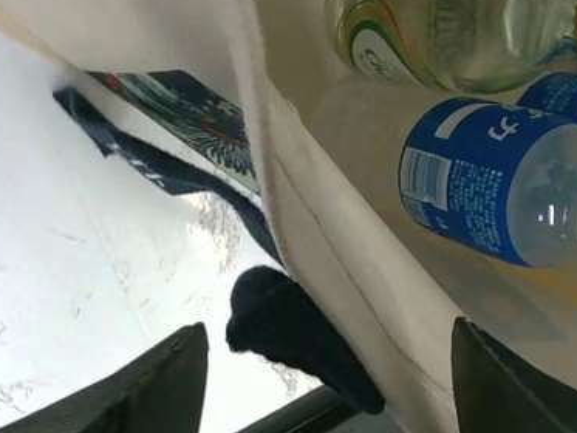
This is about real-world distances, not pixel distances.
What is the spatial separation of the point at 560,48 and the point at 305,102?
0.158 metres

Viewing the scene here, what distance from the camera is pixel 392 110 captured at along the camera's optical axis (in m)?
0.302

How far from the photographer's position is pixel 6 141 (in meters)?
0.297

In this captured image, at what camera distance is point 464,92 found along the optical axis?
0.903ft

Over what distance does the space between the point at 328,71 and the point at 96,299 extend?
0.593 feet

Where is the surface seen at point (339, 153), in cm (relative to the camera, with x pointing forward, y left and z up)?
(33.2, -2.8, 3.4)

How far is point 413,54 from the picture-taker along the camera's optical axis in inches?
10.80

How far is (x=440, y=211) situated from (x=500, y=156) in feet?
0.131

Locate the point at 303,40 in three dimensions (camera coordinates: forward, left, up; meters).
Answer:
(0.342, -0.009, 0.096)

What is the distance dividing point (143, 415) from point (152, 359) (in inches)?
0.80

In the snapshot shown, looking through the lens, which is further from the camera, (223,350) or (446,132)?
(223,350)

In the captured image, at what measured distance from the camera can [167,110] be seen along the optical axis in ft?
0.640

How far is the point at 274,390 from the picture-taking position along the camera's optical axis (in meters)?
0.399

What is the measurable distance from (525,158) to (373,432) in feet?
0.957

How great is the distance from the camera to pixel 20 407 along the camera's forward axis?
331 mm

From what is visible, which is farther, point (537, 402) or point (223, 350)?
point (223, 350)

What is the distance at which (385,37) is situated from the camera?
28.8cm

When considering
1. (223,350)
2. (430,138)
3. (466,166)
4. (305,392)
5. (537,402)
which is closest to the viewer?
(537,402)

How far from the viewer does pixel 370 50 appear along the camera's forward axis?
0.999 ft

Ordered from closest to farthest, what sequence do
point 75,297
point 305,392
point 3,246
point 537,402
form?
point 537,402 < point 3,246 < point 75,297 < point 305,392

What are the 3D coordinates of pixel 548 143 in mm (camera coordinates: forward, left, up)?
(220, -96, 27)

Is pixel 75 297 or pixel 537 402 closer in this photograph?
pixel 537 402

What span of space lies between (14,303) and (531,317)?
0.257 m
